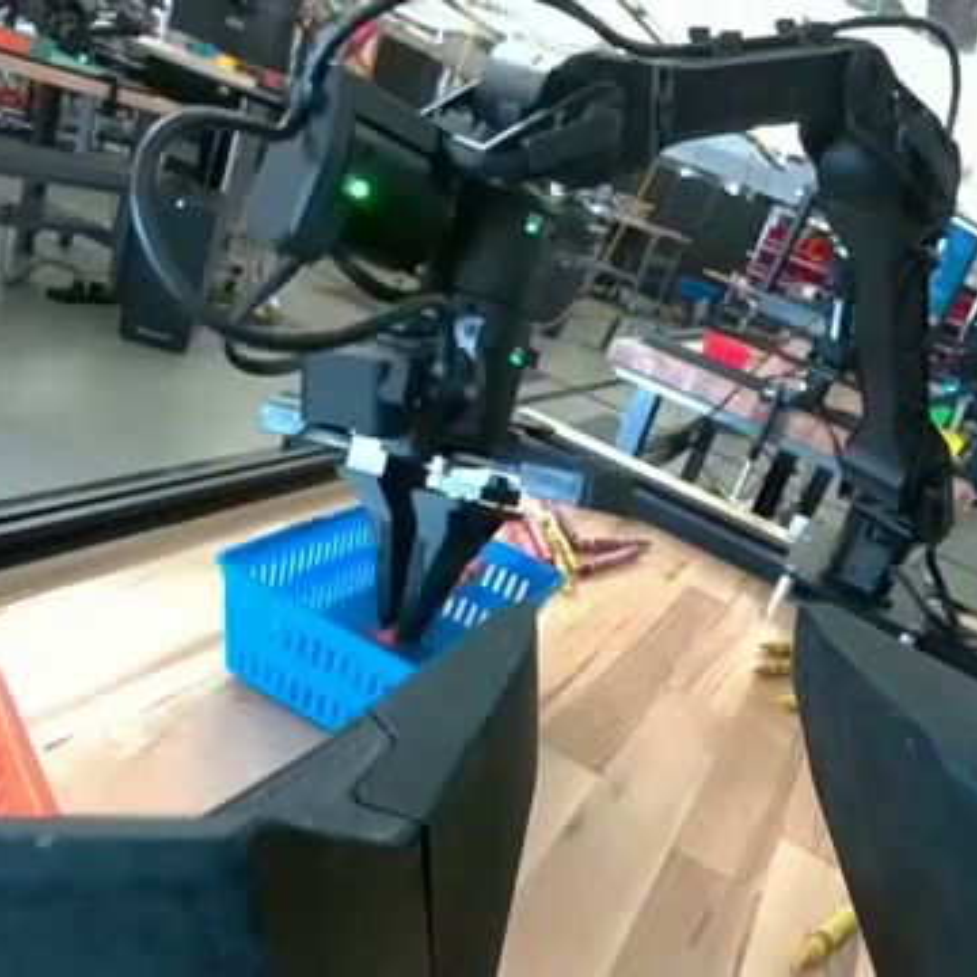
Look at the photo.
**left or right: gripper position relative to the blue basket at (308, 655) in the image?**
Right

**If the gripper moves 30 cm forward, will its fingertips undershoot the blue basket at (308, 655)? (yes/no)**
No

